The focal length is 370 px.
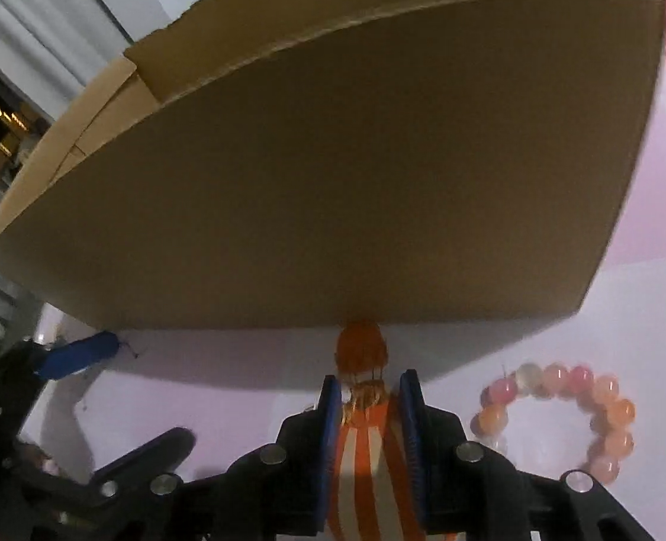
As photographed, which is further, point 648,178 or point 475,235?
point 648,178

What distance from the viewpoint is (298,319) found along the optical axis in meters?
0.144

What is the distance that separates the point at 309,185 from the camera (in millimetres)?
70

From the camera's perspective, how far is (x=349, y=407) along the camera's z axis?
0.130m

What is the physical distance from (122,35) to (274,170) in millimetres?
2005

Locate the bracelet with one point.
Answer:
(579, 378)

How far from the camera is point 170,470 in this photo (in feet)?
0.478

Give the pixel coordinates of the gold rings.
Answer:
[363, 398]

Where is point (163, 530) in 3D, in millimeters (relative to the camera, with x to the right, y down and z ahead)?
(-34, 49, 51)

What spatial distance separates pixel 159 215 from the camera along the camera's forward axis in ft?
0.273

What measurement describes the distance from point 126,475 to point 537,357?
168 mm

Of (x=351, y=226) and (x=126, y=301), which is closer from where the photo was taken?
(x=351, y=226)

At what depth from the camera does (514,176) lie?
0.060 meters

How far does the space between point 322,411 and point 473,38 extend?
92mm

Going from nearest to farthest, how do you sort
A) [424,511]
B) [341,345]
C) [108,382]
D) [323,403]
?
[424,511] → [323,403] → [341,345] → [108,382]

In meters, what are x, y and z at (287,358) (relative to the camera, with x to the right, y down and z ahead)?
(-0.020, 0.037, 0.152)

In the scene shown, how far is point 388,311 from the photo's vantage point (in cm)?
12.5

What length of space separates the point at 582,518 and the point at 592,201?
0.064 m

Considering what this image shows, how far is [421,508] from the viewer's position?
6.3cm
